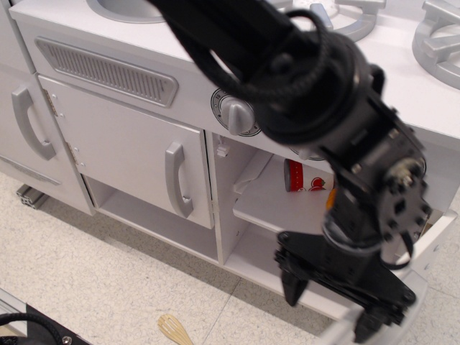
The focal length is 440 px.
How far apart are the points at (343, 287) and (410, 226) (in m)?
0.078
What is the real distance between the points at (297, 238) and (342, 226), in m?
0.061
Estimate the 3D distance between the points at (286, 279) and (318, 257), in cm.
3.6
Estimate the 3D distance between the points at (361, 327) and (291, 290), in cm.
5.7
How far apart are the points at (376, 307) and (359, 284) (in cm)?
2.1
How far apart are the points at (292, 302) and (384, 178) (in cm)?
17.2
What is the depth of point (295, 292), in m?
0.341
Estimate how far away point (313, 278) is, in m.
0.329
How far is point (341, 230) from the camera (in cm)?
27.1
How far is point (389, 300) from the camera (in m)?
0.299
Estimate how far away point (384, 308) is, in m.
0.298
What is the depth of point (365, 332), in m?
0.317
